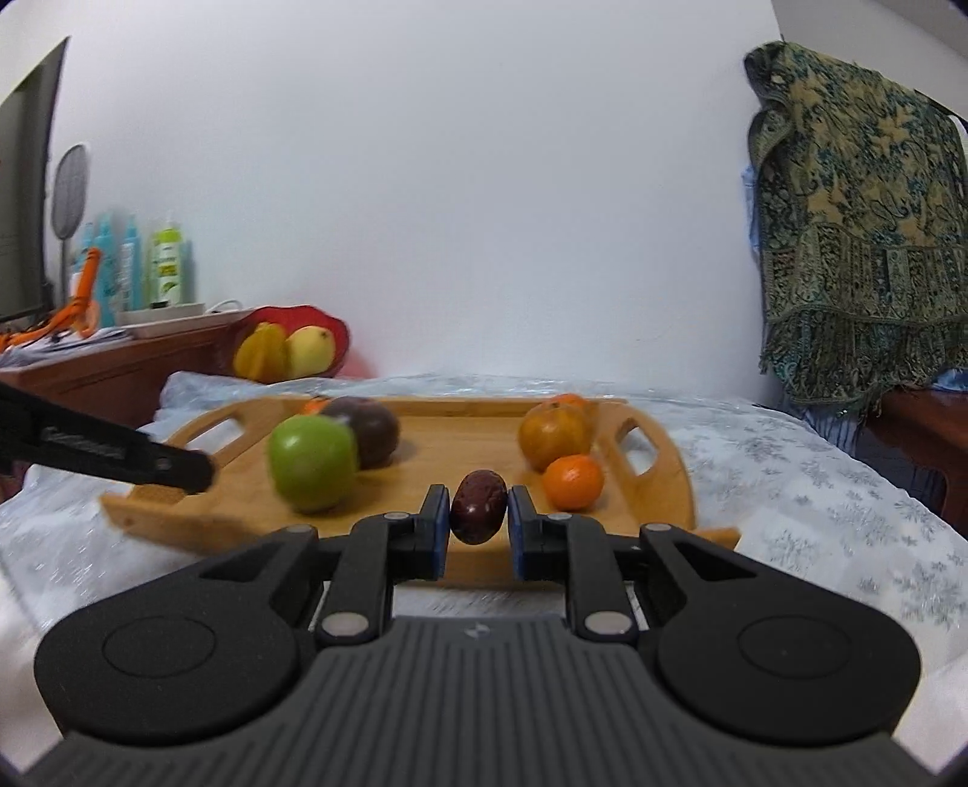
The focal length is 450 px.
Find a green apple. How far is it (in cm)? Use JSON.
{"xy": [314, 463], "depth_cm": 23.4}
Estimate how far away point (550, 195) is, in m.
0.687
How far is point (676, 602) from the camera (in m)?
0.064
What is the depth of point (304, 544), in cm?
8.0
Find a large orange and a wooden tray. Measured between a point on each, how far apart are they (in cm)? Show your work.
Large orange: pixel (556, 430), depth ≈ 29.2 cm
Wooden tray: pixel (448, 438), depth ≈ 37.9 cm
Offset in the image plane ≈ 7.8 cm
Depth offset = 37.9 − 29.2 = 8.7 cm
Total distance = √(offset in the image plane² + depth offset²) = √(7.8² + 8.7²) = 11.7 cm
